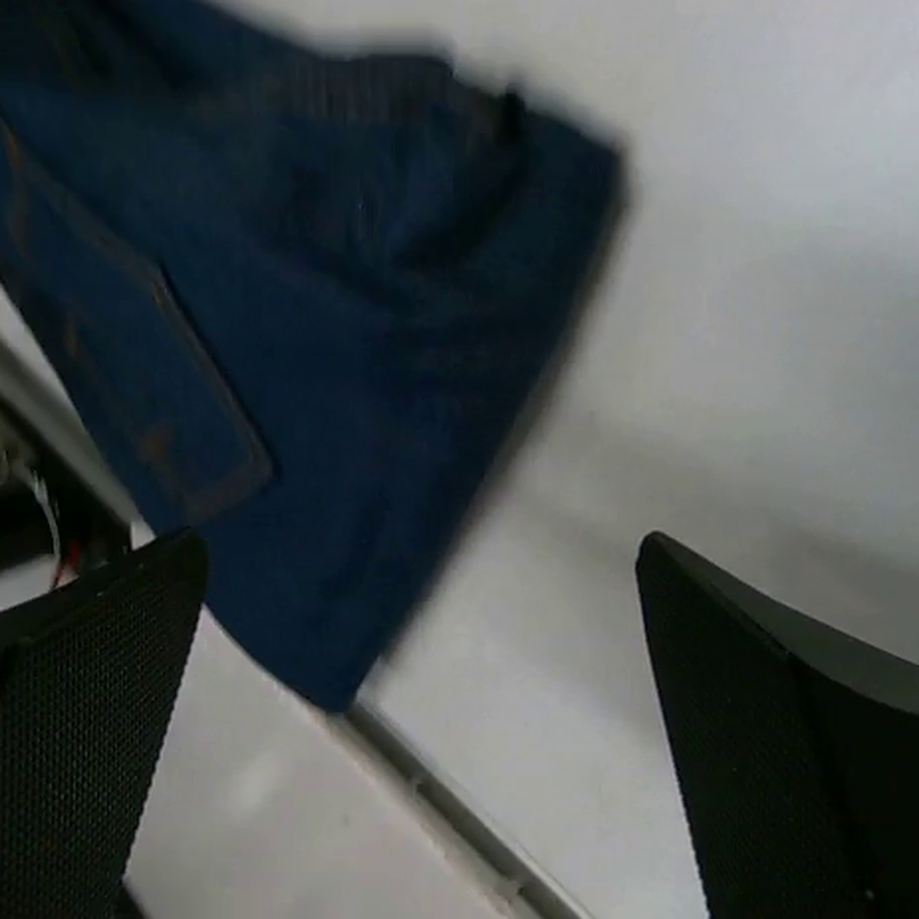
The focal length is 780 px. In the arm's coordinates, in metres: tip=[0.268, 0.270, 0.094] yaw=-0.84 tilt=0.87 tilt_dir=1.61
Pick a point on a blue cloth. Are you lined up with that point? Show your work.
Blue cloth: pixel (290, 264)
Going straight down, the gripper lands at: (630, 437)
Error right in the picture ≈ -0.086 m
Error up in the picture ≈ 0.039 m
Picture right, in the arm's axes = (cos(yaw), sin(yaw)) = (cos(-0.84), sin(-0.84)) = (0.667, -0.745)
Picture up, in the arm's axes = (-sin(yaw), cos(yaw)) = (0.745, 0.667)
Move = error right × picture right + error up × picture up = -0.086 × (0.667, -0.745) + 0.039 × (0.745, 0.667) = (-0.028, 0.090) m
New position = tip + move = (0.268, 0.270) + (-0.028, 0.090) = (0.240, 0.360) m
Distance to move = √((-0.028)² + 0.090²) = 0.094 m
Lined up (within 0.02 m)? 0.094 ≥ 0.02, so no
